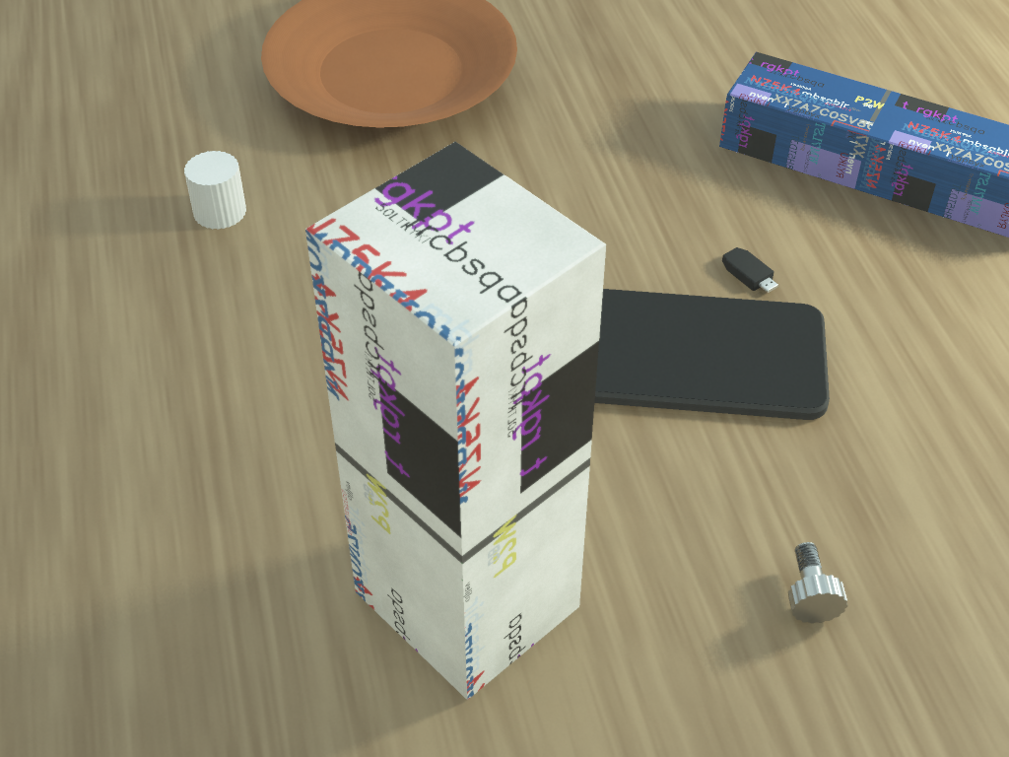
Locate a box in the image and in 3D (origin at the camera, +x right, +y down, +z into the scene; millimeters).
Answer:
(461,405), at (-14, 9, 454)

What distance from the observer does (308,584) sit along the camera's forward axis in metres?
0.631

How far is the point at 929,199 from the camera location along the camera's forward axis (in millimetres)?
791

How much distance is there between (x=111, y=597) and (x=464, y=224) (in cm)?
27.0

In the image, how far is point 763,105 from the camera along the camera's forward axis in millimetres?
801

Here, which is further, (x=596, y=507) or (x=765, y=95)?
(x=765, y=95)

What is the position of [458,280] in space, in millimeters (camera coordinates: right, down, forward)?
(-15, -31, 449)

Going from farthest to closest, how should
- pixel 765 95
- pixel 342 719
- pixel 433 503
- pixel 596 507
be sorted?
pixel 765 95 → pixel 596 507 → pixel 342 719 → pixel 433 503

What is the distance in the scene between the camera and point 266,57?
862 millimetres

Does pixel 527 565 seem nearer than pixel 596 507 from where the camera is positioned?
Yes

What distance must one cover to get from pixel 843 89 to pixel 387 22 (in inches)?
11.62

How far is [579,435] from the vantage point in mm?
527

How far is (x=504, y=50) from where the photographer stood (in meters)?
0.871

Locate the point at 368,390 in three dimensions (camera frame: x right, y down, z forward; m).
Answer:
(-0.048, 0.004, 0.498)

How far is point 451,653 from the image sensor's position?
1.889 ft

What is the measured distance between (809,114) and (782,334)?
0.147 m

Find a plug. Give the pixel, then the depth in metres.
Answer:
(749, 270), 0.756 metres

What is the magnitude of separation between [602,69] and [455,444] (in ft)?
1.572

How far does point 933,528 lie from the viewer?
2.137 feet
